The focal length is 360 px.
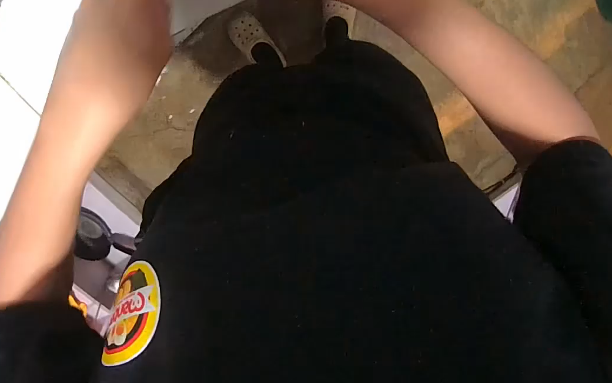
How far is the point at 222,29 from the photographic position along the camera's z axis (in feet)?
3.451

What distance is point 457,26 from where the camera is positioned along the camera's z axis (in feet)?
0.711

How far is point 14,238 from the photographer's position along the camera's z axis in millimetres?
192

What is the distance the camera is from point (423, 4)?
21.4 cm

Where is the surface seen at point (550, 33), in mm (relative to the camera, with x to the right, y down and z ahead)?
(931, -525, 1002)

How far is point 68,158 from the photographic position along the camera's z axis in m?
0.186

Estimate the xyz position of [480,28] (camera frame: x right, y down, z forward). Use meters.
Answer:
(0.129, -0.108, 0.215)

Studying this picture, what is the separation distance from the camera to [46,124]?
0.582ft

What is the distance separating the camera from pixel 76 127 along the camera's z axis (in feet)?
0.599

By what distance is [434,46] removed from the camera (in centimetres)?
22.4

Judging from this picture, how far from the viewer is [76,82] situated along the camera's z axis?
0.572ft
